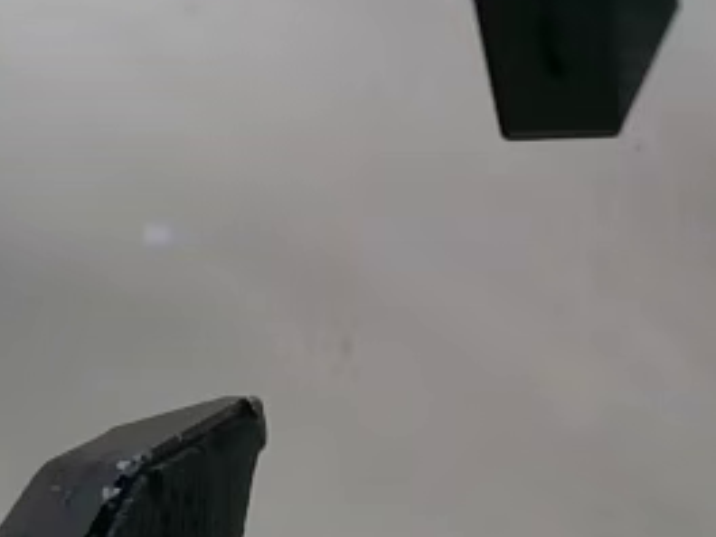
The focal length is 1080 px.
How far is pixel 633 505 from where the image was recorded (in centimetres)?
21.3

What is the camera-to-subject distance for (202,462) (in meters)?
0.088

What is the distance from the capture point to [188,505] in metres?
0.085

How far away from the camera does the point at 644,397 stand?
236 millimetres

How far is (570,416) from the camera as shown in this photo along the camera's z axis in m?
0.226

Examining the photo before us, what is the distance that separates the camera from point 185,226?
0.239 meters

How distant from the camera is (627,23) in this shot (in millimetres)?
165

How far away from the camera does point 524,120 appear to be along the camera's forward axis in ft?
0.562

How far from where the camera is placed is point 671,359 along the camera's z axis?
0.812 ft
